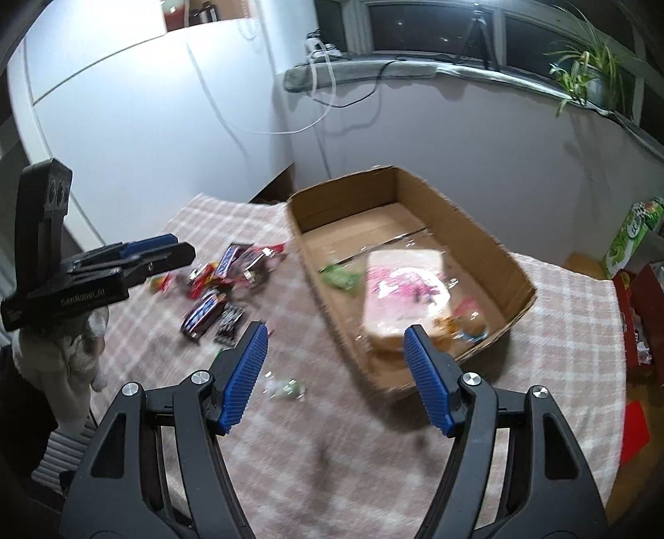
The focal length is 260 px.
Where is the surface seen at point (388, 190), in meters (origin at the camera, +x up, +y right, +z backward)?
(0.105, 0.080, -0.360)

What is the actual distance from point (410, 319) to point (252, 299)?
186 millimetres

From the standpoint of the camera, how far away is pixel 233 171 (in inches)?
23.91

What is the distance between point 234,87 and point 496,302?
0.701 metres

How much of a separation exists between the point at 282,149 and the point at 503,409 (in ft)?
2.751

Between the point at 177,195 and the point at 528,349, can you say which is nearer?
the point at 528,349

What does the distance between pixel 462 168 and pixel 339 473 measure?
0.683 m

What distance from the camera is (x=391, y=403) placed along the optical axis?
193 mm

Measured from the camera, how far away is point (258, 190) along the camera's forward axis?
0.714 meters

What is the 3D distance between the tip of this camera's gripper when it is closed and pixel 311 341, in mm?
128

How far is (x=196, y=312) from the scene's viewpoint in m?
0.265

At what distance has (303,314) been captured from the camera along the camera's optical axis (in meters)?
0.270

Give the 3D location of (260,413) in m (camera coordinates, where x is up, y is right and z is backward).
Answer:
(-0.140, -0.067, -0.198)

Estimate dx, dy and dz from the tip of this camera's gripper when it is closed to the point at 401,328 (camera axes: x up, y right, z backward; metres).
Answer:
(-0.017, 0.053, -0.066)

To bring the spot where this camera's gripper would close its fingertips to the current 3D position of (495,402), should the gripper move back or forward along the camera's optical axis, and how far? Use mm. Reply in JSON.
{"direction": "back", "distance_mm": 70}

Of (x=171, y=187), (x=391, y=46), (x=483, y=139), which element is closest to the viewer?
(x=171, y=187)

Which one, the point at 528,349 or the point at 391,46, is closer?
the point at 528,349

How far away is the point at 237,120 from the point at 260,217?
36.2 cm

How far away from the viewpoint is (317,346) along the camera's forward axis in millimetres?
243

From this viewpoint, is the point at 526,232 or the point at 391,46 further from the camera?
the point at 391,46

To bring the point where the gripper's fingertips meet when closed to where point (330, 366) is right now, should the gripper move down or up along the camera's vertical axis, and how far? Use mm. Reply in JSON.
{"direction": "down", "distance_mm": 62}

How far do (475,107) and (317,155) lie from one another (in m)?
0.497

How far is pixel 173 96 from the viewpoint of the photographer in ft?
1.227

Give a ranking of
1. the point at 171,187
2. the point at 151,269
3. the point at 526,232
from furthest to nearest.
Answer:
1. the point at 526,232
2. the point at 171,187
3. the point at 151,269

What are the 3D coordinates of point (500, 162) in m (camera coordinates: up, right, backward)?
(0.252, 0.421, -0.511)

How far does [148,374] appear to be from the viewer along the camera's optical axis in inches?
9.00

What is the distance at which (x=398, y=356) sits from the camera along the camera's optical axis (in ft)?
0.705
